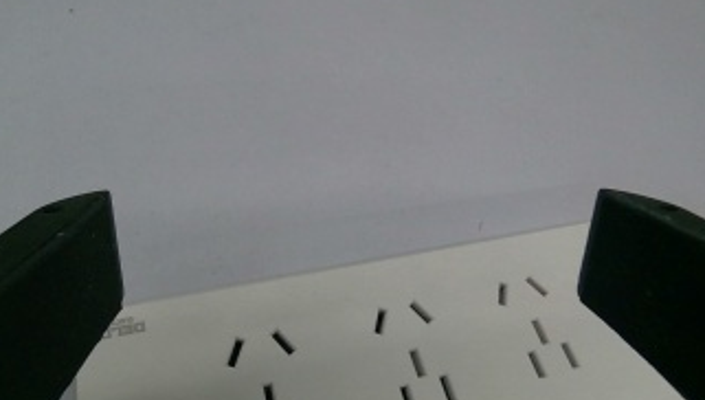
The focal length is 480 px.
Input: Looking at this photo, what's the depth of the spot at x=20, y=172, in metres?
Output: 0.177 metres
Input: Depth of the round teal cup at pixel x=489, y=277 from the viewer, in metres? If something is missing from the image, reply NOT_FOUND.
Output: NOT_FOUND
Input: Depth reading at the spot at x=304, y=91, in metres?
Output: 0.229 metres
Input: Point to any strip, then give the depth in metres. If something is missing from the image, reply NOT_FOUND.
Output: x=403, y=365, 0.142 metres
